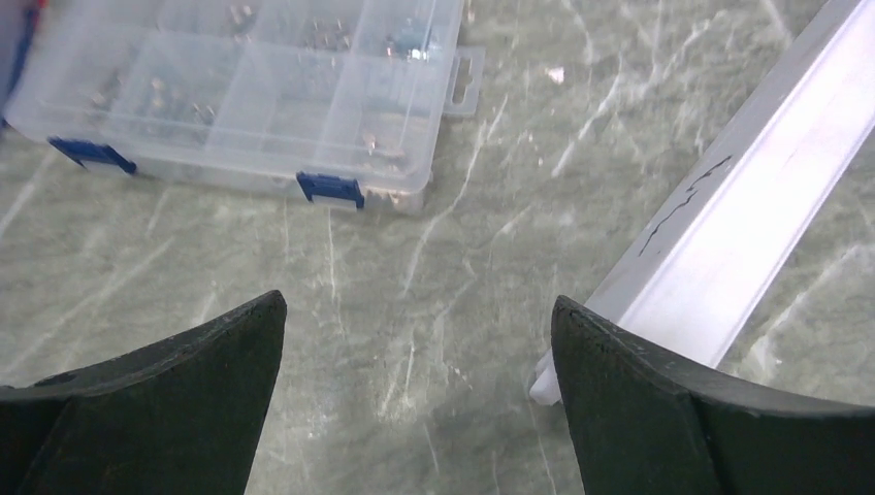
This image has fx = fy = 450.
(1) Which side would I find the long white power strip at (722, 237) on relative to my fingers, left or right? Answer in JSON.
Solution: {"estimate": "right"}
(2) Tell me the along-axis distance from the gripper's tips to the long white power strip at (722, 237). Use m. Answer in JSON.
Solution: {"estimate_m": 0.013}
